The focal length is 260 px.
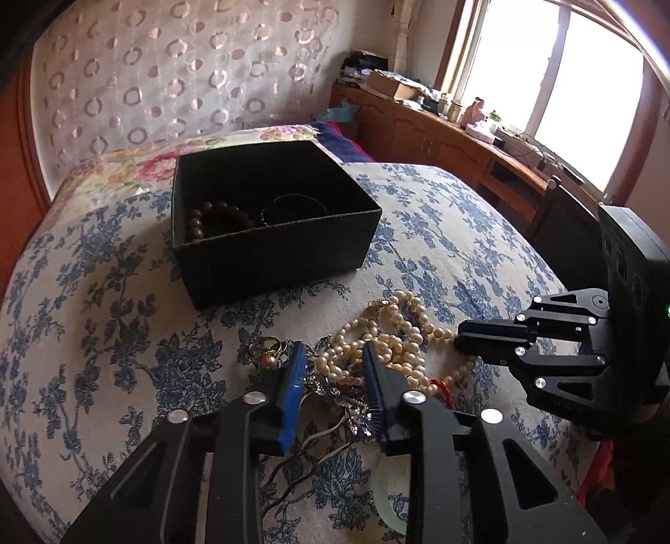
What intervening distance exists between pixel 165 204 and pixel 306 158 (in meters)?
0.152

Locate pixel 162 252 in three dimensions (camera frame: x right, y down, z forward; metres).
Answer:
(-0.142, -0.026, 0.177)

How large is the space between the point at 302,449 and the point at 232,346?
7.2cm

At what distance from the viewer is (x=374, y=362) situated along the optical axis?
0.326 ft

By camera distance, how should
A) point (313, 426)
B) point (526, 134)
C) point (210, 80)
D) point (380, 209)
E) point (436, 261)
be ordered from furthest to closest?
point (210, 80)
point (526, 134)
point (436, 261)
point (380, 209)
point (313, 426)

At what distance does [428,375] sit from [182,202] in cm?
22.5

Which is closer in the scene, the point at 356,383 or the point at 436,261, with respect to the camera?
the point at 356,383

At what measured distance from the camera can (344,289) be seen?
187 mm

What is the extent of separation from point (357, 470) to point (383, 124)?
1.856m

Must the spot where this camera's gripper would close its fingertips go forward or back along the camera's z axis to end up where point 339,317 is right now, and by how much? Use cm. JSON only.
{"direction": "forward", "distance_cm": 4.0}

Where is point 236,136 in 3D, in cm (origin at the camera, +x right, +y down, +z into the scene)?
(-48.2, -73.0, 105.2)

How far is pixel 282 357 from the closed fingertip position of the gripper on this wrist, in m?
0.032

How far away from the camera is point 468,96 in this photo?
1.340 meters

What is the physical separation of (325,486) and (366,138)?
198.2cm

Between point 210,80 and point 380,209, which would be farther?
point 210,80

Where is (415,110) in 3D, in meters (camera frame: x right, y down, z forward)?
(0.489, -1.061, 1.250)

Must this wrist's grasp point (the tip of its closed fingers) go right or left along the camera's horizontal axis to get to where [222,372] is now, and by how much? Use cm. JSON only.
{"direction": "left", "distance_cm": 6.4}

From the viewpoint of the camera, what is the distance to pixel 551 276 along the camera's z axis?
0.273 metres

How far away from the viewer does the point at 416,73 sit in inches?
57.56

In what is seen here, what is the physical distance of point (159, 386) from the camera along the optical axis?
11.5cm

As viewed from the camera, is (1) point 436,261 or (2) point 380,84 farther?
(2) point 380,84

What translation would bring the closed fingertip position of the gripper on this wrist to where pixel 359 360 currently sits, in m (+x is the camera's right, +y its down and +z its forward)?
(0.014, 0.006, 0.006)

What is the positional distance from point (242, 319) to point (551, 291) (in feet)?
1.164

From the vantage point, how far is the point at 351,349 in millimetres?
141

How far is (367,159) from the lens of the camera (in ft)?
3.528

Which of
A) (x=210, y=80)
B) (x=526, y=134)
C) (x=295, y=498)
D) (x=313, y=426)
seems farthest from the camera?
(x=210, y=80)

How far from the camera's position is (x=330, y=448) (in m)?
0.116
